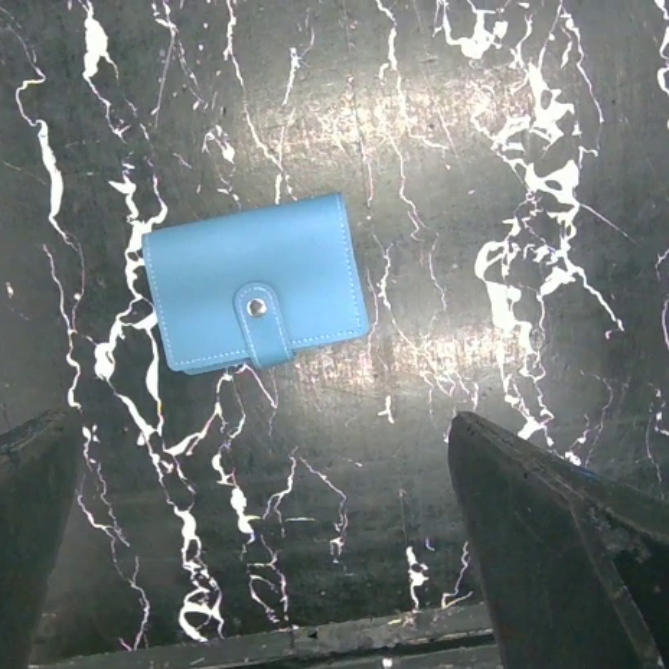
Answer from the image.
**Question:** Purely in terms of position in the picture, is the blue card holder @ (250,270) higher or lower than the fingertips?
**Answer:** higher

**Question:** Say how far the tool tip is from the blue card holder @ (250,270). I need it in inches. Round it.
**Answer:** 7

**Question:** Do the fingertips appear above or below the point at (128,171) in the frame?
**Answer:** below

